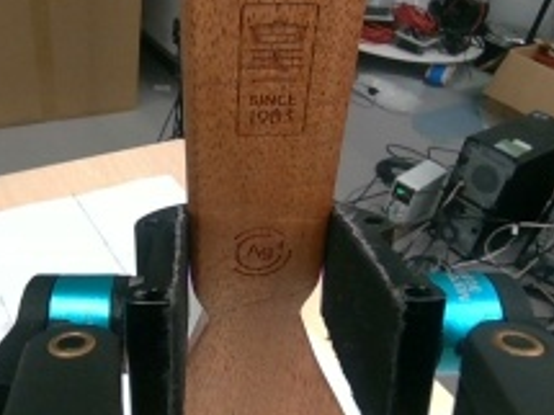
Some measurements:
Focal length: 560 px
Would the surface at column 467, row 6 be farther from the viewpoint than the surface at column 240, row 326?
Yes.

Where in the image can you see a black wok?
There isn't a black wok in this view.

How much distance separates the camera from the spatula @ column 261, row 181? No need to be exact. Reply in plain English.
The distance from the camera to the spatula @ column 261, row 181 comes out to 9 cm.

